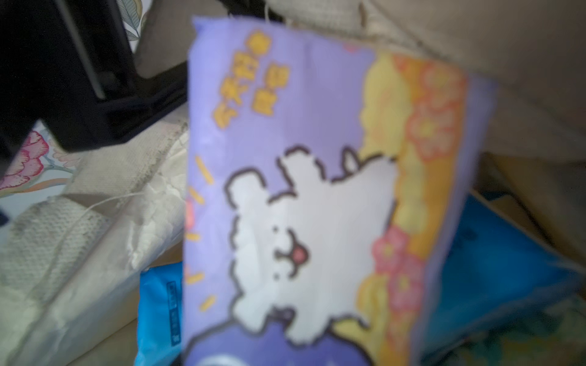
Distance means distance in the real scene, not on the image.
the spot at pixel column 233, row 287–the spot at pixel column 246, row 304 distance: 0.2 inches
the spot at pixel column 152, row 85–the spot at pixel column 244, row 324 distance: 3.0 inches
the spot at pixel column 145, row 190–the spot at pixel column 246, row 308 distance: 3.5 inches
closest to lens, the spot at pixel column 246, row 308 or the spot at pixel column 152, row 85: the spot at pixel column 246, row 308
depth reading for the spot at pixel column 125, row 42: 2.4 inches
